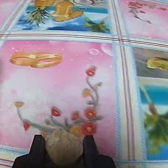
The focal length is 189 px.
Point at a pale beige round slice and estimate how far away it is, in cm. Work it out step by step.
Pixel: (64, 148)
Opposite edges: (51, 160), (74, 136)
Size in the image = sqrt((74 - 51)^2 + (160 - 136)^2) = 33 px
Actual size: about 2.1 cm
Depth = focal length * actual size / size in the image = 189 * 2.1 / 33 = 12.0 cm
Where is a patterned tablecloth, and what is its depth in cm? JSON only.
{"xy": [53, 81], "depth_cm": 16.8}
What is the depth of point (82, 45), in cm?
19.8
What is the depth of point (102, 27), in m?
0.223
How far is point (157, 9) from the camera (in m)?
0.266
